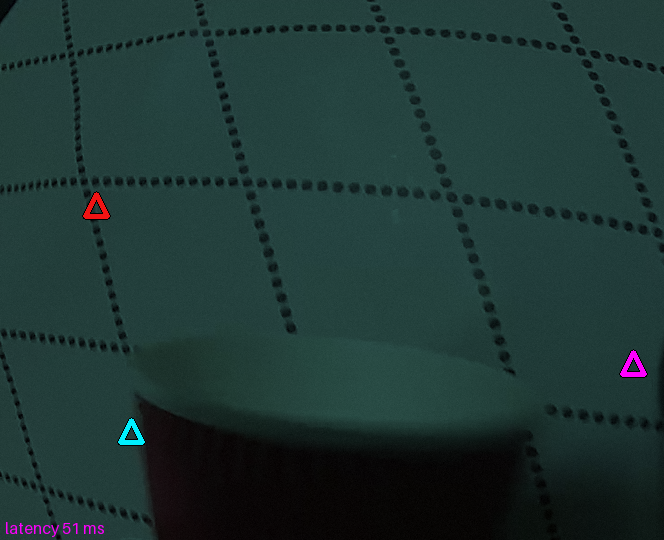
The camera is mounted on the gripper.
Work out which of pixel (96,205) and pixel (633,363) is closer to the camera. Pixel (633,363).
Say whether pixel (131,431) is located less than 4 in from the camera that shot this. No.
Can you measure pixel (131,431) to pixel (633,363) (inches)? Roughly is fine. 6 in.
